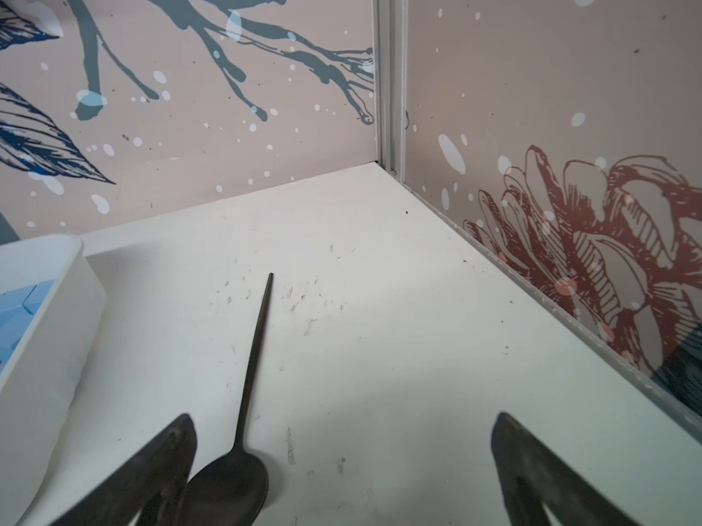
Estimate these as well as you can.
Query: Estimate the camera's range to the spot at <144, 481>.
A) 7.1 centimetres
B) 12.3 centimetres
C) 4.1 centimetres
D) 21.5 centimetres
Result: A
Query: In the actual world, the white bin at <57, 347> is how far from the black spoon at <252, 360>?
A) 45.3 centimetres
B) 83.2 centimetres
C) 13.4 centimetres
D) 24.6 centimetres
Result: C
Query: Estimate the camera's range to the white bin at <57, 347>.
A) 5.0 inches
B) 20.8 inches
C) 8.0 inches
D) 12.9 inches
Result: C
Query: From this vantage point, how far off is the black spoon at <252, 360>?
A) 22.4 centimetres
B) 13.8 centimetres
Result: A
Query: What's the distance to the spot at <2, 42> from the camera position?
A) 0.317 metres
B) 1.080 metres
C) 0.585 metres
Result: A
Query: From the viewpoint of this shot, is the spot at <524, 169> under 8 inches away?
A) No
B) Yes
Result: A
